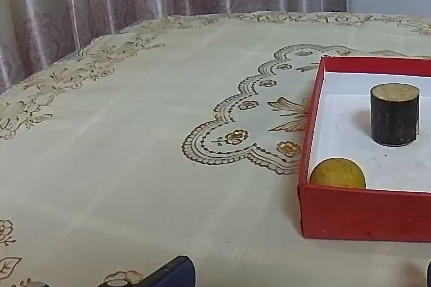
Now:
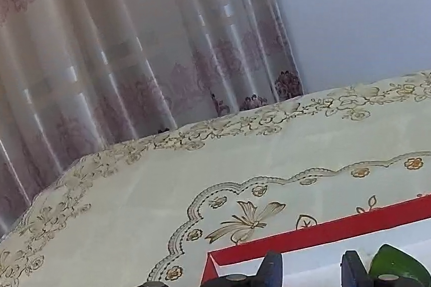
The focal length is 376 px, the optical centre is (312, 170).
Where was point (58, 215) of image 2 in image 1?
[125, 49]
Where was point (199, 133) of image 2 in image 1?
[277, 16]
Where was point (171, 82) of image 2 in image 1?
out of view
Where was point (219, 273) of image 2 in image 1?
[324, 76]
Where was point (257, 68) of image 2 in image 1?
[313, 0]
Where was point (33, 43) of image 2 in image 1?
out of view
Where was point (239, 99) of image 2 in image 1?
hidden
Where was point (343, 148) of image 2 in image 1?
[413, 46]
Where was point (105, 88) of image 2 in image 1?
out of view
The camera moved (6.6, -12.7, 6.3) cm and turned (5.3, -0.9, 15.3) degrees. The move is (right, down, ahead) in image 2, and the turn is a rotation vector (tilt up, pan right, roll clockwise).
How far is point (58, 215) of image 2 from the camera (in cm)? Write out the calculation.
Match in image 1: (125, 49)
Lens distortion: too large to triangulate
Depth ≈ 47.0 cm
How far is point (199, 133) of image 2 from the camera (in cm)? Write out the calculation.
Match in image 1: (277, 16)
Lens distortion: too large to triangulate
Depth ≈ 57.1 cm
